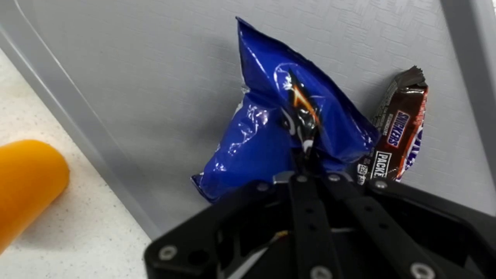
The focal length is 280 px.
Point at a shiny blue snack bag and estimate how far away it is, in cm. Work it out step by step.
Pixel: (297, 112)
Edge pixels: (235, 112), (370, 150)
Size in the image = √((370 − 235)² + (150 − 112)²) = 140 px
Real size ≈ 7.5 cm
Distance from the camera = focal length × real size / size in the image = 280 × 7.5 / 140 = 15.0 cm
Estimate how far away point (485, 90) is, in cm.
20.2
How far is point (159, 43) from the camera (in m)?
0.210
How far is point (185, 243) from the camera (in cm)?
8.8
